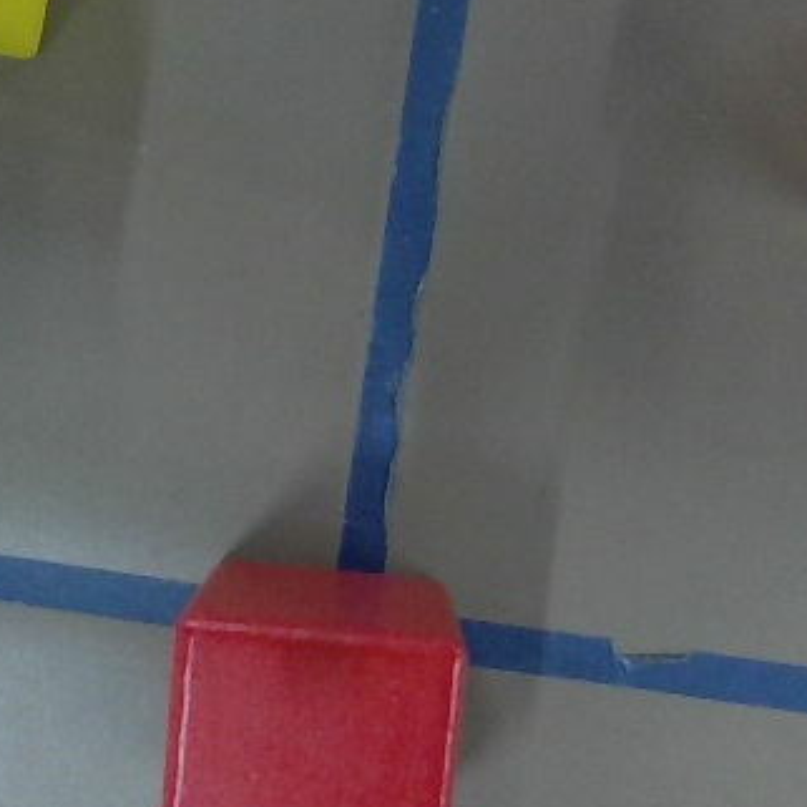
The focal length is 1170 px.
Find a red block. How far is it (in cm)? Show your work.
Location: (315, 677)
Edge pixels: (171, 721), (457, 749)
Size in pixels = √((457 - 171)² + (749 - 721)²) = 287 px
Actual size ≈ 4.8 cm
Distance = focal length × actual size / size in pixels = 1170 × 4.8 / 287 = 19.6 cm
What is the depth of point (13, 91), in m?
0.233
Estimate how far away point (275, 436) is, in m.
0.240
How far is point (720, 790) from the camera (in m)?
0.245
